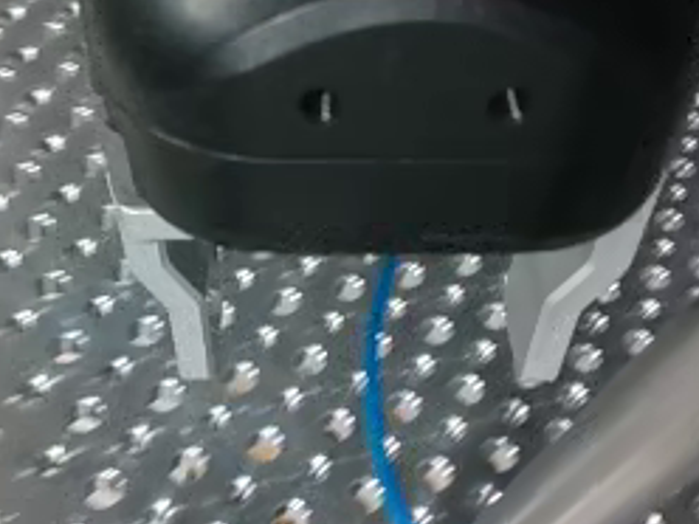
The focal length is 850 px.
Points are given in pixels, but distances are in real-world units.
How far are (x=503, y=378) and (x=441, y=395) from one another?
2.0cm

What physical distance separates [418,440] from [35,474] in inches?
3.78

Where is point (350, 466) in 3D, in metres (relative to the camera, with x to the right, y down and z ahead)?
(0.000, 0.052, 0.214)

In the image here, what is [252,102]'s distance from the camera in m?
0.078

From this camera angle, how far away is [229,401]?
0.217 m

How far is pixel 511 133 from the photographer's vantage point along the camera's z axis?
0.271 feet

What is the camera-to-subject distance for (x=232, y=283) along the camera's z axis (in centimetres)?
24.0

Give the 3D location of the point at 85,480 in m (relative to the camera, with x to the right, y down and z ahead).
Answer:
(-0.062, 0.051, 0.196)

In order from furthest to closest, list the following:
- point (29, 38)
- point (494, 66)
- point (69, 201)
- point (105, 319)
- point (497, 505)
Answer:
point (29, 38)
point (69, 201)
point (105, 319)
point (497, 505)
point (494, 66)

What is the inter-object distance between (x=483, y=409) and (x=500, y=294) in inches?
1.65

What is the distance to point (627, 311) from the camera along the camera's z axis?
0.268 m

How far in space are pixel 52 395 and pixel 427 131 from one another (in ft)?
0.510

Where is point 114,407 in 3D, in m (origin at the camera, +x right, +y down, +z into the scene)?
(-0.059, 0.036, 0.209)

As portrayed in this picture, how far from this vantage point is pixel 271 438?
21.3cm

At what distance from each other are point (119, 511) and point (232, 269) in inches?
3.05

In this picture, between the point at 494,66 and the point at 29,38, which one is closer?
the point at 494,66

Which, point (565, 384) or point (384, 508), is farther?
point (565, 384)

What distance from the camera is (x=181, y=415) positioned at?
0.694ft

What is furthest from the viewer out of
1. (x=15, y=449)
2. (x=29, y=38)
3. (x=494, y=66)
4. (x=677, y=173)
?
(x=677, y=173)

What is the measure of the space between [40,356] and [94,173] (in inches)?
2.63

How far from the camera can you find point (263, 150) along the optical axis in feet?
0.272

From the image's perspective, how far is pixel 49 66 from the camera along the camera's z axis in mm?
275

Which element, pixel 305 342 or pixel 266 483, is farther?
pixel 305 342
